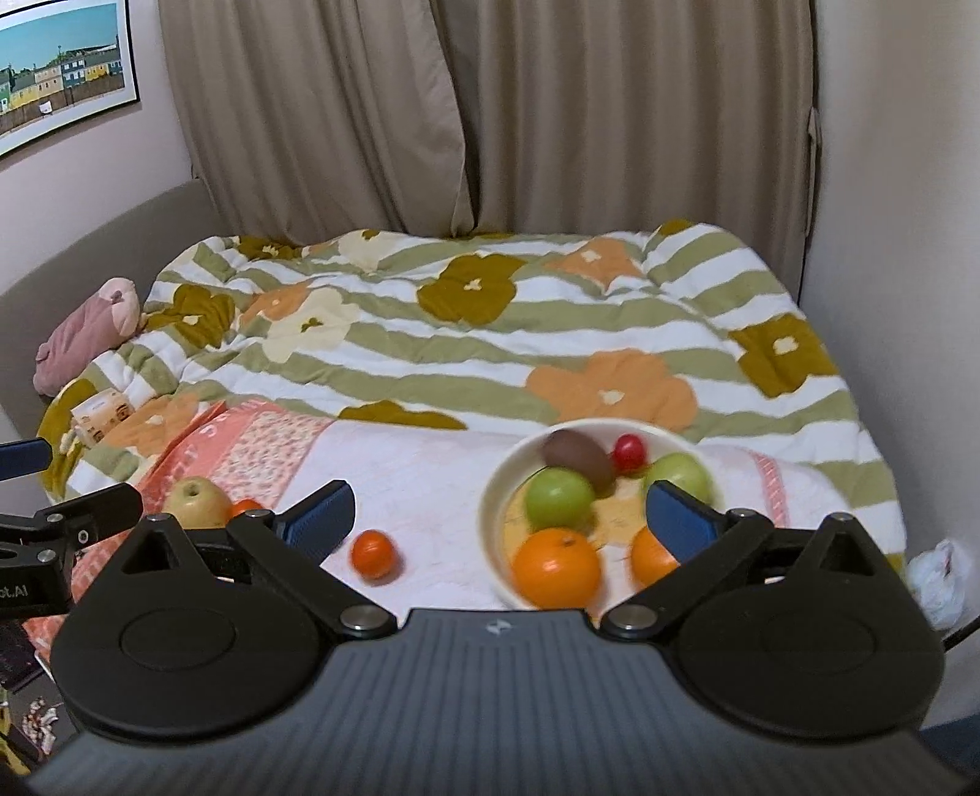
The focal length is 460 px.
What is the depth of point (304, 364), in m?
0.921
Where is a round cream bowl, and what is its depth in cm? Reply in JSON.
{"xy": [525, 460], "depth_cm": 39.0}
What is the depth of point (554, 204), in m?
1.321
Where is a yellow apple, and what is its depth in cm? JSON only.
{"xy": [199, 504], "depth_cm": 33.3}
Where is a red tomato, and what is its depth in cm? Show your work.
Position in the image: (631, 452)
Endpoints: (629, 434), (629, 473)
Size in the image = 473 - 434 = 39 px
Real size: about 3.4 cm
Distance = focal length * real size / size in the image = 460 * 3.4 / 39 = 40.1 cm
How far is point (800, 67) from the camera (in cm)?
82.2
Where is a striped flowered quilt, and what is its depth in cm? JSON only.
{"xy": [672, 327], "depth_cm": 81.7}
